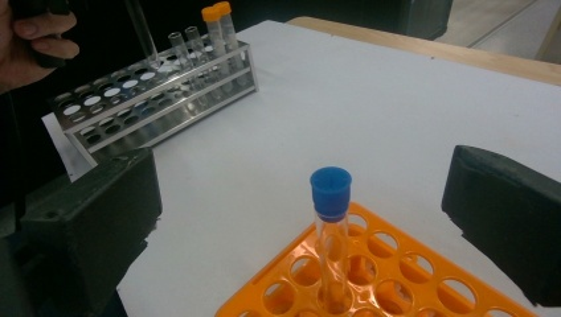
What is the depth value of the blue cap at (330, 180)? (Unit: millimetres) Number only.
117
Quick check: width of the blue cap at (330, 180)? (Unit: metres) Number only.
0.014
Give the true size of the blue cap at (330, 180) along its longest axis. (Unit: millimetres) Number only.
22
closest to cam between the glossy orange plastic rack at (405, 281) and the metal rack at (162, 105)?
glossy orange plastic rack
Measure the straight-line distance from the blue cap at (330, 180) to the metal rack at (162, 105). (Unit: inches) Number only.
12.0
